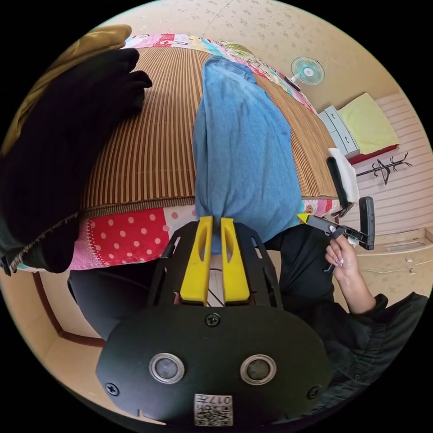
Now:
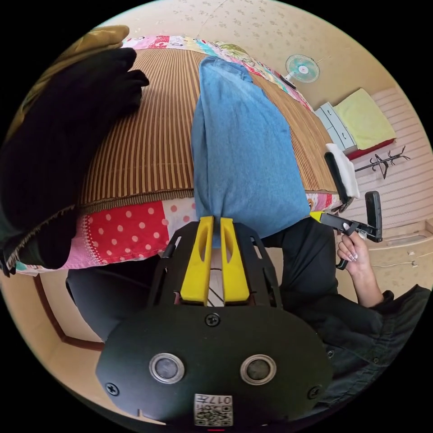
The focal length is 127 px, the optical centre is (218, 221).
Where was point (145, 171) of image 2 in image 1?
[146, 177]
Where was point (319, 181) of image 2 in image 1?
[320, 186]
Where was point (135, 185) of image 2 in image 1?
[137, 191]
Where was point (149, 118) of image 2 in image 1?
[151, 122]
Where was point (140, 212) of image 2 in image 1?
[142, 218]
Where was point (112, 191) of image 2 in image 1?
[114, 196]
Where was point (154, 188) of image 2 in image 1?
[155, 195]
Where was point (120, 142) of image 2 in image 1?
[122, 146]
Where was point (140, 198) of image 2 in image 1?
[142, 205]
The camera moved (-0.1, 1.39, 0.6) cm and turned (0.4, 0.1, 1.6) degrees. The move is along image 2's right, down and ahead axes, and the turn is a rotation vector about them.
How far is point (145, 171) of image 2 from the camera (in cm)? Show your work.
Match in image 1: (146, 177)
Lens distortion: too large to triangulate
Estimated depth ≈ 18.2 cm
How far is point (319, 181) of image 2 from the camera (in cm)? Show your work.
Match in image 1: (320, 186)
Lens distortion: too large to triangulate
Estimated depth ≈ 46.0 cm
